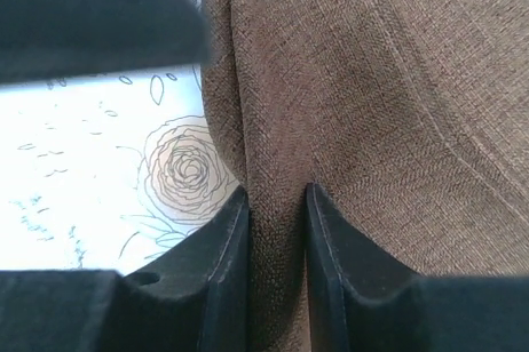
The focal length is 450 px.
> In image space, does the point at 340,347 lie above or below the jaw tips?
The point at 340,347 appears below the jaw tips in the 2D image.
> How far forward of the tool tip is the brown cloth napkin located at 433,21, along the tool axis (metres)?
Roughly 0.034 m.
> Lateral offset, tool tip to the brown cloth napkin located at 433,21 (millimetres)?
Probably 47 mm right.
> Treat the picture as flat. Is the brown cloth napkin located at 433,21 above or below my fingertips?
In the picture, the brown cloth napkin located at 433,21 is above the fingertips.
